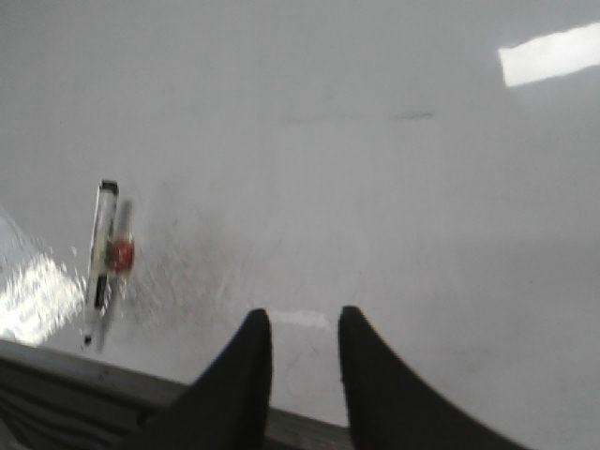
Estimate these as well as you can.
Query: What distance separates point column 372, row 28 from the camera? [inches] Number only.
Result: 12.2
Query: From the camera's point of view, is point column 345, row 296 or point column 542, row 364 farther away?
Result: point column 345, row 296
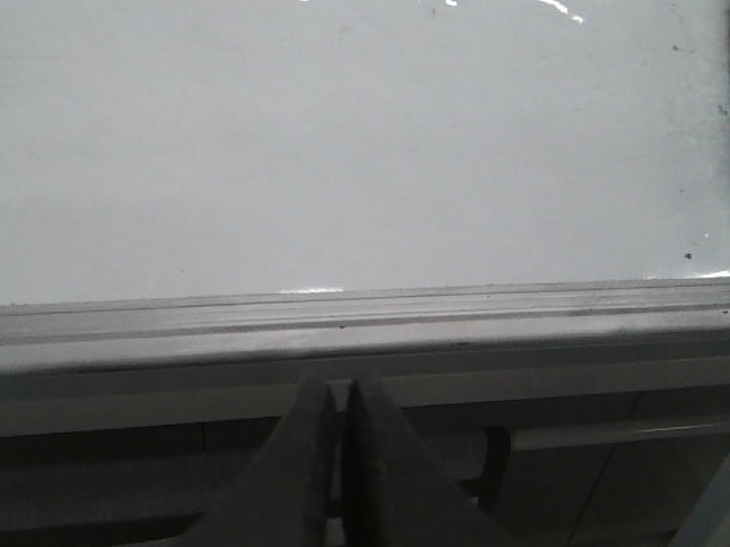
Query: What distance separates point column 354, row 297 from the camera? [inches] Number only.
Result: 8.2
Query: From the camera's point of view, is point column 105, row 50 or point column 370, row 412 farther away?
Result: point column 105, row 50
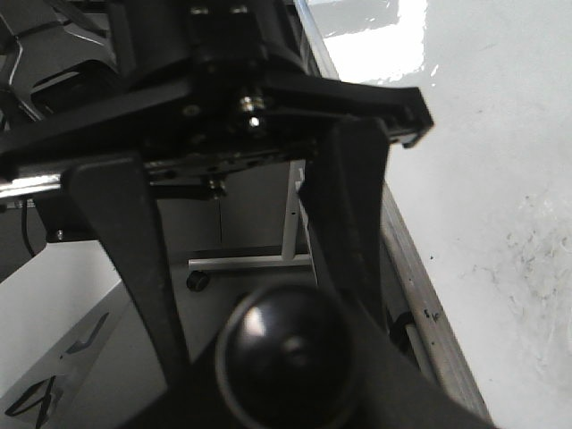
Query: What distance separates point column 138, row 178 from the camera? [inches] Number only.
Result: 5.0
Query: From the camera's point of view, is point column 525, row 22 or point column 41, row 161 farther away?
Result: point column 525, row 22
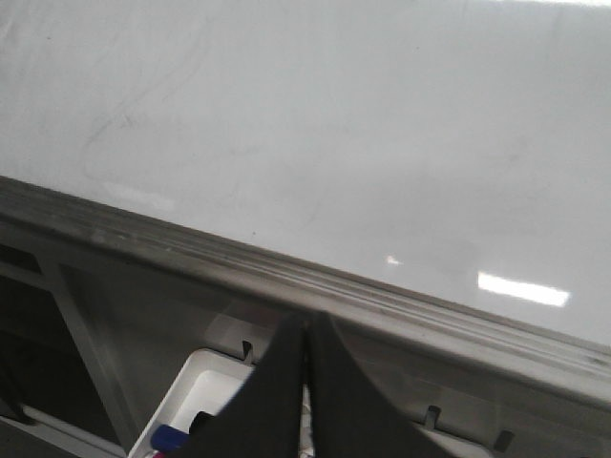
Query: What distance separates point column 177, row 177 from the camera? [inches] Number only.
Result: 8.8
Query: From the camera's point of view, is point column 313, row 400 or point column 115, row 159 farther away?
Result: point column 115, row 159
